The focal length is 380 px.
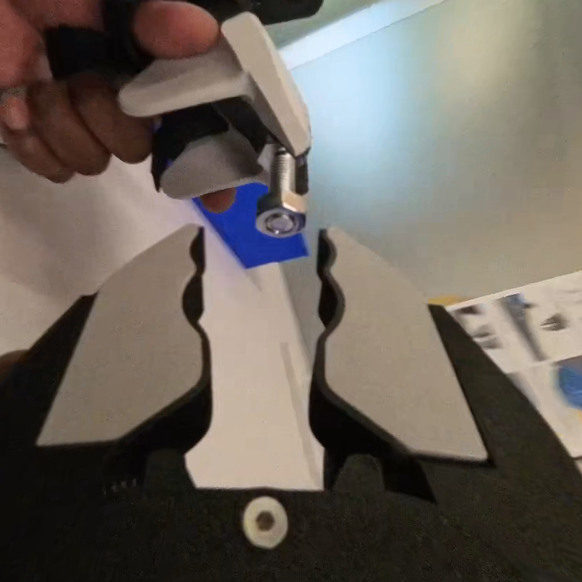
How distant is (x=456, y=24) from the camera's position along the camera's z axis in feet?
3.862

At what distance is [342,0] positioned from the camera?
1.239 meters

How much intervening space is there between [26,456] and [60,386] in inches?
0.50

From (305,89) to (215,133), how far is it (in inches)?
49.66

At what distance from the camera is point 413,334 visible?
0.084m

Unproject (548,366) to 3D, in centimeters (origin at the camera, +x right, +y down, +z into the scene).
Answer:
(42.2, 11.9, 68.8)

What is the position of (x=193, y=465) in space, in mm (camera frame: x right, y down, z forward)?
(-64, 111, 255)

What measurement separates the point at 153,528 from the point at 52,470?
20mm

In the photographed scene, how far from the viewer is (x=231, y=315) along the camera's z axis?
1.447 ft

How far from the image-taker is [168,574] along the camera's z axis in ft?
0.152

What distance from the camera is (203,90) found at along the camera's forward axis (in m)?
0.124

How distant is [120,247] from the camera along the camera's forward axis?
0.845 ft

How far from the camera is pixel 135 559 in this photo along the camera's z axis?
47mm

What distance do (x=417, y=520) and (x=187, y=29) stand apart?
0.484 feet

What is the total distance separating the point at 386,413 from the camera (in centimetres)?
6.9

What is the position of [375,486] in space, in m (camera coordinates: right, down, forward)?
(0.012, 0.027, 0.059)
